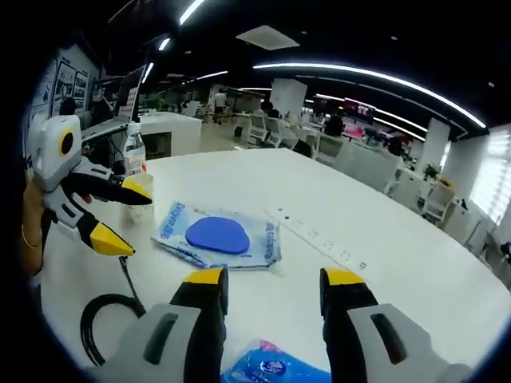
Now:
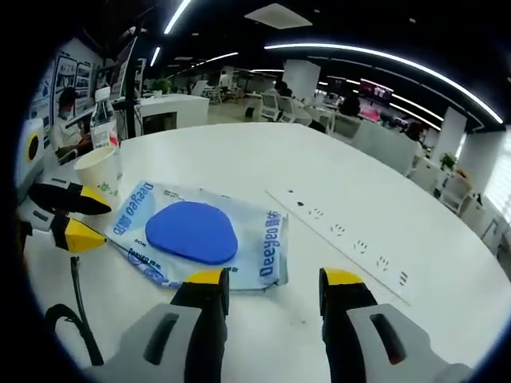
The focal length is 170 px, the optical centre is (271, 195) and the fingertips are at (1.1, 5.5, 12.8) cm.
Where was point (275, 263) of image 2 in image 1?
[273, 250]
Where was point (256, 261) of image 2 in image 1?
[262, 250]
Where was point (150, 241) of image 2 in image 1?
[190, 242]
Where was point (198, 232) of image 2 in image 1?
[223, 235]
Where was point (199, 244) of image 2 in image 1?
[225, 242]
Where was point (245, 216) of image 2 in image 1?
[252, 225]
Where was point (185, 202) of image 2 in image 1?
[211, 217]
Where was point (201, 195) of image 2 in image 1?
[221, 212]
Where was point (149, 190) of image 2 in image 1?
[182, 208]
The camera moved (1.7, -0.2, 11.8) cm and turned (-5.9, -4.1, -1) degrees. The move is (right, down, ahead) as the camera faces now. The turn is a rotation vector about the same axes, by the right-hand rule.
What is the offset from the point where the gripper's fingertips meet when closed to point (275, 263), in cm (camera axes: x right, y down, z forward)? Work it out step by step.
Match in image 1: (273, 250)
Lens distortion: small
Corrected for the turn = (273, 250) rotated by (5.9, 4.1, 1) degrees = (284, 231)
Shift in y = 231 − 263 = -32 px
Pixels from centre = 231 − 195 = 36 px
Depth = (focal length × move down − pixels from centre × move ahead) ÷ shift = (170 × (-0.2) − 36 × 11.8) ÷ (-32) = (-34 − 424.8) ÷ (-32) = -458.8 ÷ (-32) = 14.3 cm
Right of the camera ≈ 0.4 cm
Down from the camera ≈ 6.1 cm
Offset = (right, down, depth) − fingertips = (0.4, 6.1, 14.3) − (1.1, 5.5, 12.8) = (-0.7, 0.6, 1.5) cm
Between the fingers? no
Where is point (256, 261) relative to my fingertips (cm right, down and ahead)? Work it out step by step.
Match in image 1: (262, 250)
Lens distortion: small
Corrected for the turn = (262, 250) rotated by (5.9, 4.1, 1) degrees = (273, 231)
Shift in y = 231 − 261 = -30 px
Pixels from centre = 231 − 195 = 36 px
Depth = (focal length × move down − pixels from centre × move ahead) ÷ shift = (170 × (-0.2) − 36 × 11.8) ÷ (-30) = (-34 − 424.8) ÷ (-30) = -458.8 ÷ (-30) = 15.3 cm
Right of the camera ≈ -1.4 cm
Down from the camera ≈ 6.3 cm
Offset = (right, down, depth) − fingertips = (-1.4, 6.3, 15.3) − (1.1, 5.5, 12.8) = (-2.5, 0.8, 2.5) cm
Between the fingers? no
